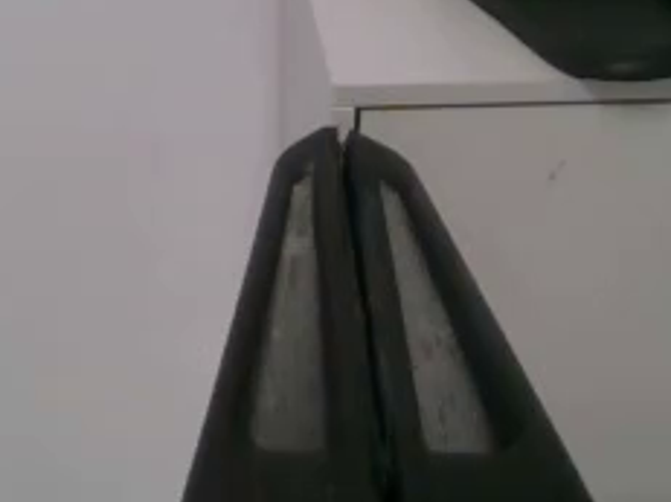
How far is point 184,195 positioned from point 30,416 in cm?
24.8

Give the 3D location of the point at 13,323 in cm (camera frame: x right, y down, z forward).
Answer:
(-25.2, 5.6, 71.8)

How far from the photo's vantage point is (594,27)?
0.375m

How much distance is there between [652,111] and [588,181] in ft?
0.121

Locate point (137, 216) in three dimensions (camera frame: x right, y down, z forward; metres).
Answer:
(-0.146, -0.025, 0.680)

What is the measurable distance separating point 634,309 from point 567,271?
0.043 meters

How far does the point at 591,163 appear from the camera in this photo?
387 mm

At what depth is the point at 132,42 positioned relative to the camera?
0.612 m

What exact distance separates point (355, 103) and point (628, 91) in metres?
0.107

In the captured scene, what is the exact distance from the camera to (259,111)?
2.126 feet

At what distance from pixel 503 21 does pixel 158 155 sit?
322mm

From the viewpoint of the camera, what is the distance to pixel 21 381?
0.752m

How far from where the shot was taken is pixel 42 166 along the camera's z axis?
25.63 inches

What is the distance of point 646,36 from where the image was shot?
36.8cm

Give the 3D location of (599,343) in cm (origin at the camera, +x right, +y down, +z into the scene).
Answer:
(12.0, 4.2, 44.6)

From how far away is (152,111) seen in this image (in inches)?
25.13

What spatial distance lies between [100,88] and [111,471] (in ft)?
1.182

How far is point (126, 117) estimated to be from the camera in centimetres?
63.9
